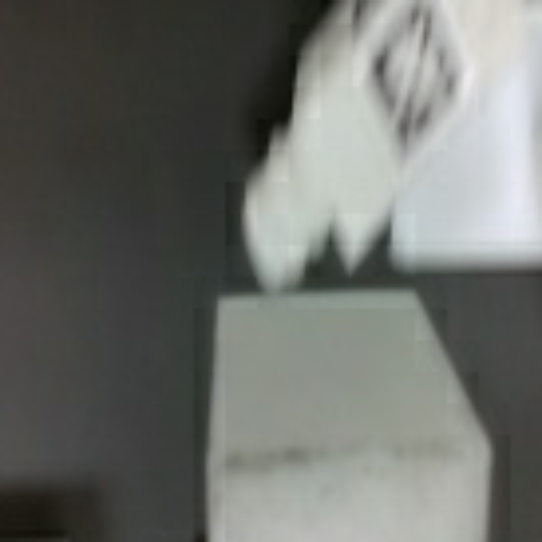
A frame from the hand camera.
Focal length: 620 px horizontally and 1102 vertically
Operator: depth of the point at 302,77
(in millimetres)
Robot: ~195 mm
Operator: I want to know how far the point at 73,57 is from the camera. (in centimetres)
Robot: ~21.4 cm
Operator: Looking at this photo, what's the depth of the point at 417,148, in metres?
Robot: ~0.182 m
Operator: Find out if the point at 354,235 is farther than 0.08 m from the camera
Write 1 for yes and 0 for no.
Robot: 1
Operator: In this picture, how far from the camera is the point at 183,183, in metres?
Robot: ~0.223 m
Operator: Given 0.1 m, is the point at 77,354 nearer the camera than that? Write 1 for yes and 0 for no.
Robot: 0
